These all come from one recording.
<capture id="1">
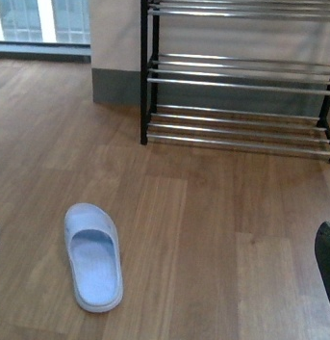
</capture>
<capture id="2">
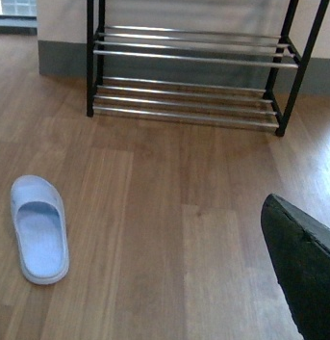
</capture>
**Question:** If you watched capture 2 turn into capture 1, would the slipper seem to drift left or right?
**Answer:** right

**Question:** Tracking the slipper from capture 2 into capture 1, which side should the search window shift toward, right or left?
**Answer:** right

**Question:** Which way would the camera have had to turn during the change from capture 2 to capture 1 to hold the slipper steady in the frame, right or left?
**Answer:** right

